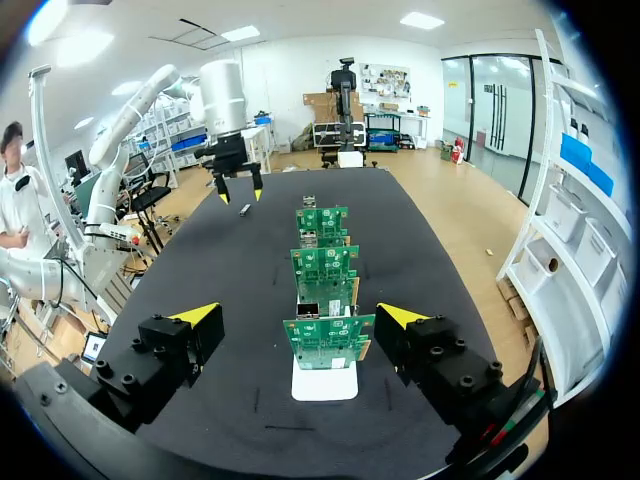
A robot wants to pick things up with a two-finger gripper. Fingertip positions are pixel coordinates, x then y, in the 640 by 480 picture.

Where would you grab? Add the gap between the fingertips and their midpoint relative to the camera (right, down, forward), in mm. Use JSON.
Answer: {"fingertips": [[290, 366], [335, 304]], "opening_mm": 66, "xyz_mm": [6, 78, 151]}

